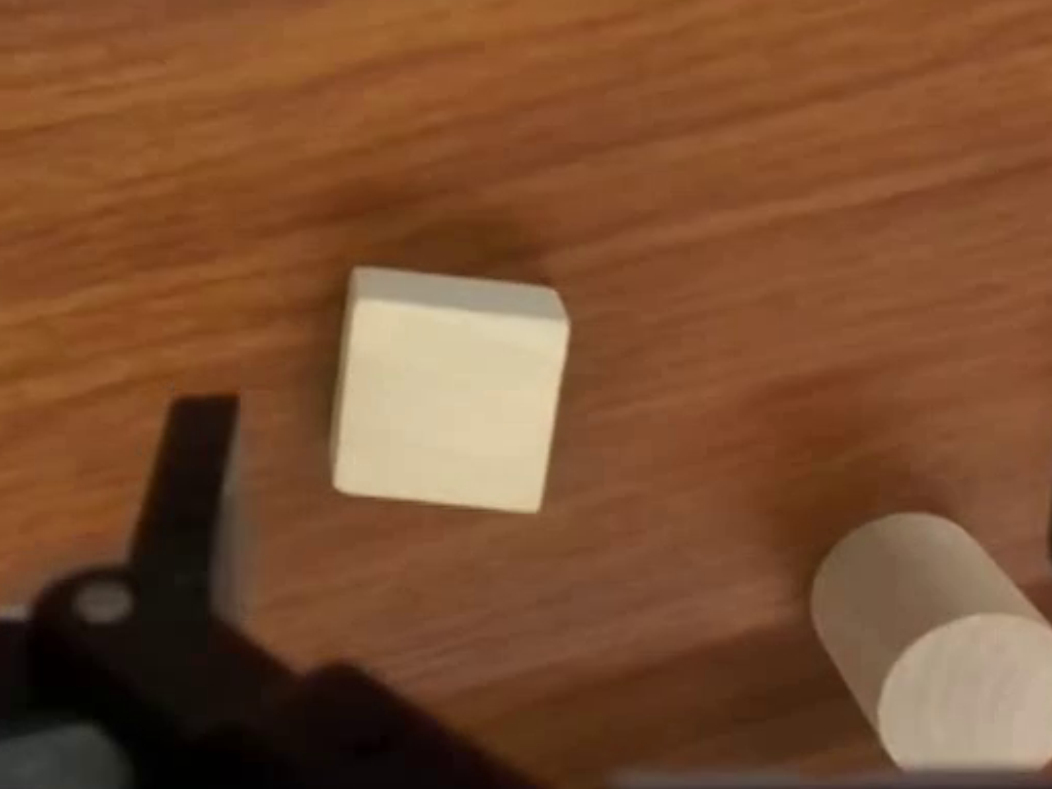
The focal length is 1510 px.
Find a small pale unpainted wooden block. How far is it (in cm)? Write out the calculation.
Location: (451, 395)
Endpoints: (437, 503), (461, 278)
Apparent size = sqrt((461 - 437)**2 + (503 - 278)**2) = 226 px
Real size ~ 3.2 cm
Distance from the camera = focal length * real size / apparent size = 1510 * 3.2 / 226 = 21.4 cm
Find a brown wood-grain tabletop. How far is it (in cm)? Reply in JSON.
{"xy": [835, 11], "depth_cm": 20.9}
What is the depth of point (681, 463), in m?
0.228
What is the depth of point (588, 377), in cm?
22.3
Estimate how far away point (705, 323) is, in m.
0.222
